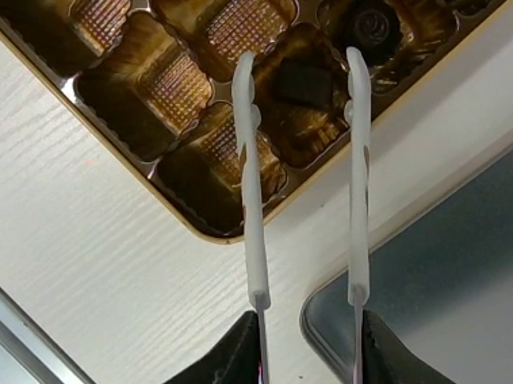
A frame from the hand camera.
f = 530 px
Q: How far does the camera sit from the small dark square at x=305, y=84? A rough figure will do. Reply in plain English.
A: Maybe 22 cm.
